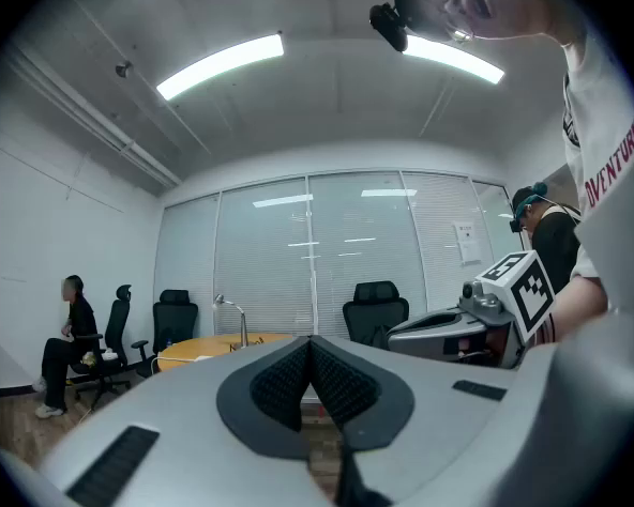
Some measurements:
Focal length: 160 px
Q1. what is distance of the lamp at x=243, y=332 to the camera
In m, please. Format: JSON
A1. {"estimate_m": 0.940}

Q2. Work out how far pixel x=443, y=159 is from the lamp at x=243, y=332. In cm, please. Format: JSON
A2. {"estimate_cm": 291.6}

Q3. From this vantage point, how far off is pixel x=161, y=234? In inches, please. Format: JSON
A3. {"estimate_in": 69.0}

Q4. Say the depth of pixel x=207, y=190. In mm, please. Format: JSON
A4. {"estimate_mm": 1816}

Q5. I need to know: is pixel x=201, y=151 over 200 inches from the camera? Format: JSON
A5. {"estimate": false}

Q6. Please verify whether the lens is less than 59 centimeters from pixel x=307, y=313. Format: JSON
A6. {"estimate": false}

